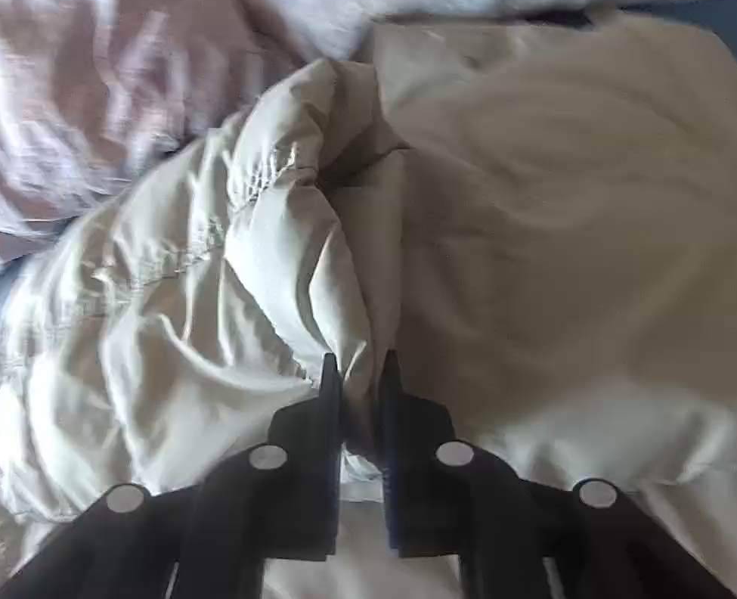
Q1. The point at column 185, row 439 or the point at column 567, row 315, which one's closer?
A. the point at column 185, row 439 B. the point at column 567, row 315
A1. B. the point at column 567, row 315

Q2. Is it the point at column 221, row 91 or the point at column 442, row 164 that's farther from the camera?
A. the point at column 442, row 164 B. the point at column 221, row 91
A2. B. the point at column 221, row 91

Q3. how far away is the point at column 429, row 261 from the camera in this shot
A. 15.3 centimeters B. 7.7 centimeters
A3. A. 15.3 centimeters

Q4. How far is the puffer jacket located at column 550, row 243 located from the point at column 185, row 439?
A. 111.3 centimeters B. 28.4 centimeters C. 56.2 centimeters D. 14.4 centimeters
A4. D. 14.4 centimeters

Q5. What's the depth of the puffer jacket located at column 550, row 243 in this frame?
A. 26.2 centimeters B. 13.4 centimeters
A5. B. 13.4 centimeters

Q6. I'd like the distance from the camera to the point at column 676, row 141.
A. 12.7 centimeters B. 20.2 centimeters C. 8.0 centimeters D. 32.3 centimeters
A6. A. 12.7 centimeters

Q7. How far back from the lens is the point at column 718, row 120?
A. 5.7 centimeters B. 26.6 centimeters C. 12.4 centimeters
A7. C. 12.4 centimeters

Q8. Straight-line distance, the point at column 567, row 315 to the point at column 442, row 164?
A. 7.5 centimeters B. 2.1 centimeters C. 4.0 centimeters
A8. A. 7.5 centimeters

